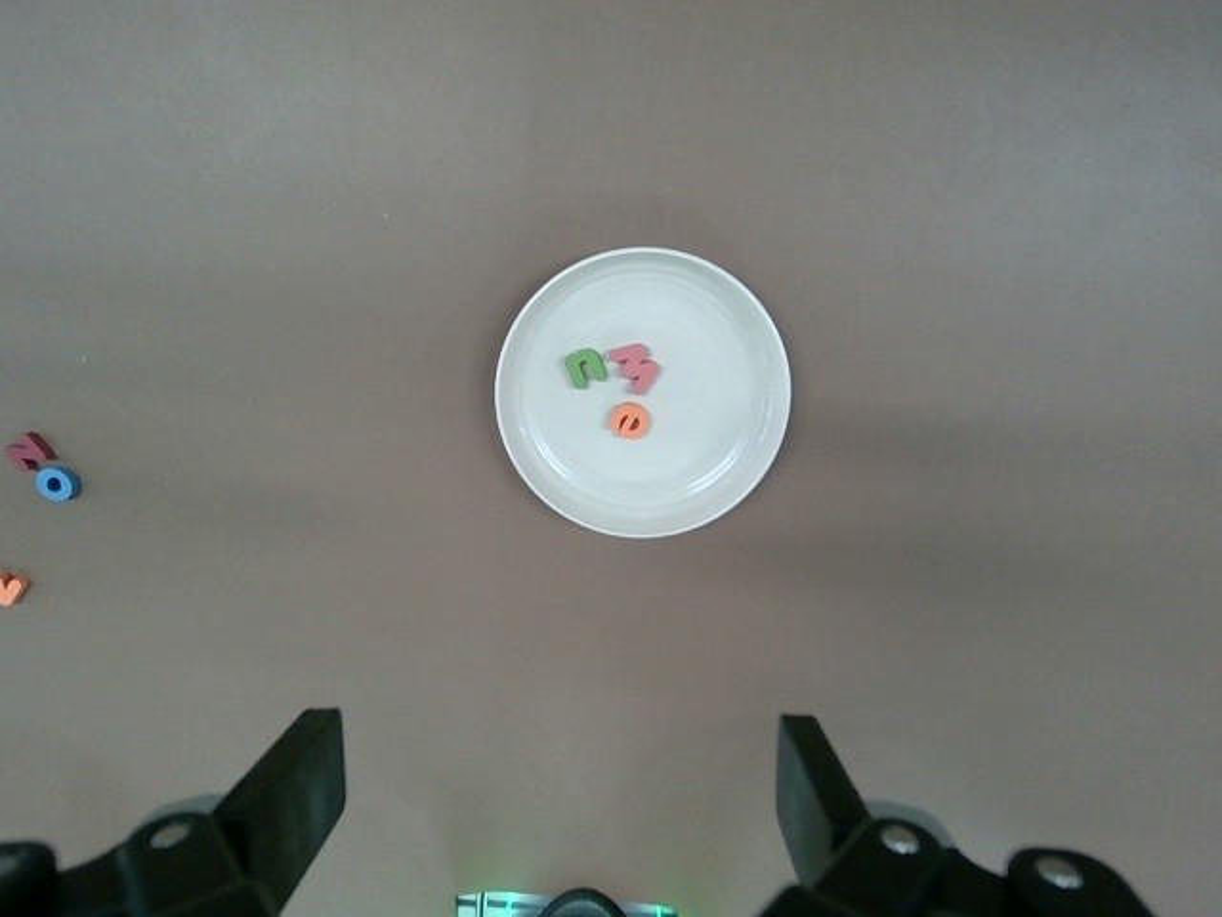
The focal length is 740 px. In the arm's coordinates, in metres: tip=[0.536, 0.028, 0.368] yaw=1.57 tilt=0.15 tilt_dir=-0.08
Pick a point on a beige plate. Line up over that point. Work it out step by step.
Beige plate: pixel (707, 478)
Where the gripper would land: (600, 409)
Offset right in the picture ≈ 0.075 m
Offset up in the picture ≈ -0.049 m
Picture right, in the arm's axes = (cos(yaw), sin(yaw)) = (cos(1.57), sin(1.57)) = (0.001, 1.000)
Picture up, in the arm's axes = (-sin(yaw), cos(yaw)) = (-1.000, 0.001)
Move = offset right · picture right + offset up · picture up = 0.075 · (0.001, 1.000) + (-0.049) · (-1.000, 0.001) = (0.049, 0.075) m
Goal = tip + move = (0.536, 0.028) + (0.049, 0.075) = (0.585, 0.103) m
Distance to move = √(0.049² + 0.075²) = 0.090 m
Lined up before moving (within 0.02 m)? 0.090 ≥ 0.02, so no
